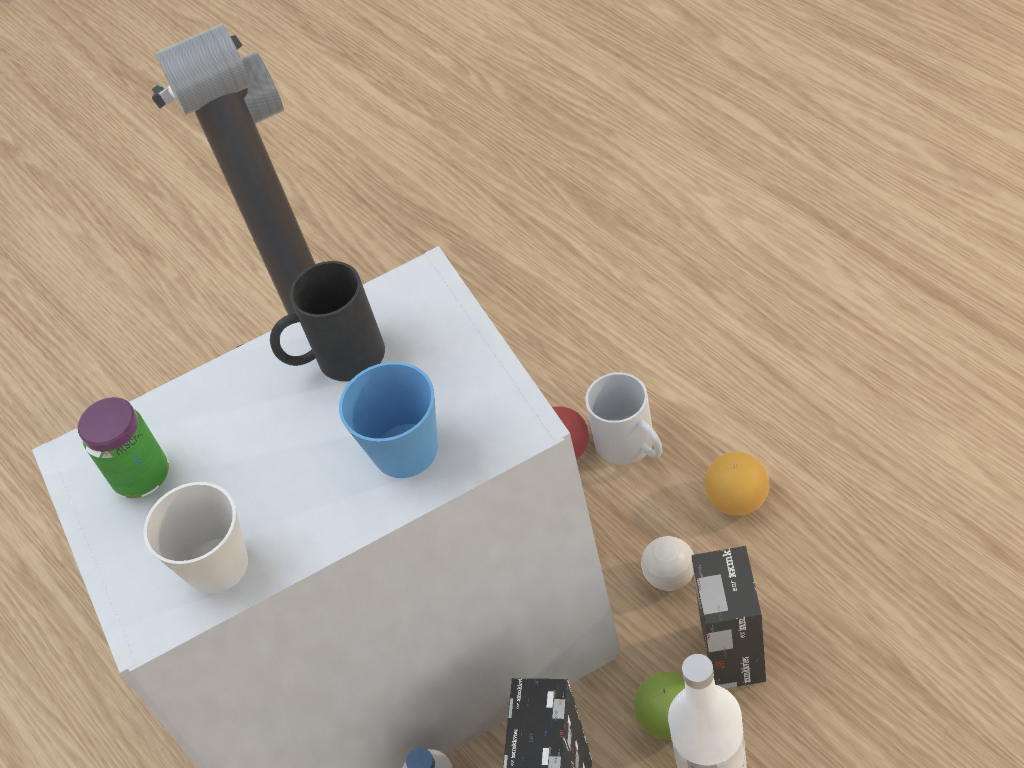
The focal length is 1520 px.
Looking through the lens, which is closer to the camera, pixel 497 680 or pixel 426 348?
pixel 426 348

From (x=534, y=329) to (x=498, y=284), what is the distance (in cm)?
10.5

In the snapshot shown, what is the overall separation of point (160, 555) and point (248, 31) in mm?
1508

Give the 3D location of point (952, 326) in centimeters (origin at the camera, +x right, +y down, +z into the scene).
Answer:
(59.4, -7.8, 205.0)

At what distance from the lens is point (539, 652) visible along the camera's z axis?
173.9cm

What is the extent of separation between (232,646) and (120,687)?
55.3 cm

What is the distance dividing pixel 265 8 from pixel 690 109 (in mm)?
823

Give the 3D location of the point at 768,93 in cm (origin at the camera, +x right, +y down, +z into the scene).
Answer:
(40.0, -45.3, 237.1)

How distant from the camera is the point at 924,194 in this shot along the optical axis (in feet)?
7.207

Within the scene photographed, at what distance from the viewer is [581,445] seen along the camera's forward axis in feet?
6.501

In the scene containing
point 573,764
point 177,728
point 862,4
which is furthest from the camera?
point 862,4

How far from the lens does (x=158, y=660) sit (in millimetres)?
1404

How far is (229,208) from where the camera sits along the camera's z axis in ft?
7.920

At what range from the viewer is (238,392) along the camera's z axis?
61.85 inches

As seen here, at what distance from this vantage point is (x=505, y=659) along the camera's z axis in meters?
1.713

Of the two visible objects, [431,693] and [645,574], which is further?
[645,574]

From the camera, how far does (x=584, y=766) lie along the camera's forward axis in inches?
67.09
